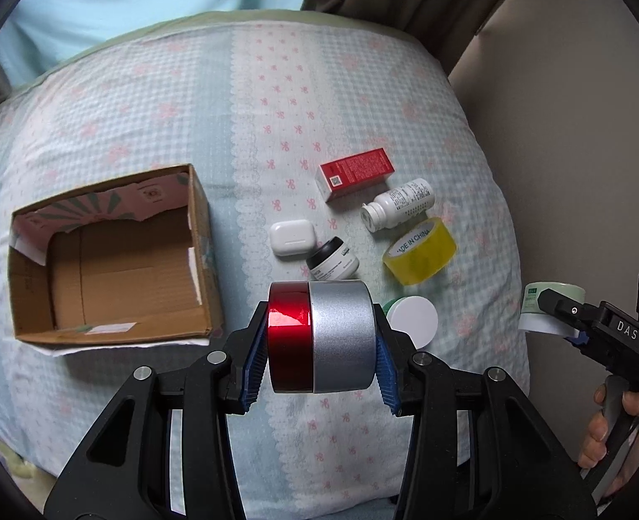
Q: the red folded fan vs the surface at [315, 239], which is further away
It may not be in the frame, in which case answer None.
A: None
Q: Give the pixel coordinates of the yellow tape roll. It may not be in the frame, in which case answer None.
A: [420, 256]
Q: Locate a red-and-silver tin and estimate the distance from the camera (inches). It may not be in the frame, in which case answer None.
A: [322, 337], 3.6 inches
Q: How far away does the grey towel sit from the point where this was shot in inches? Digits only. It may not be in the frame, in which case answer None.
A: None
Q: Locate an open cardboard box with one point. It may not be in the frame, in which case answer None.
A: [112, 260]
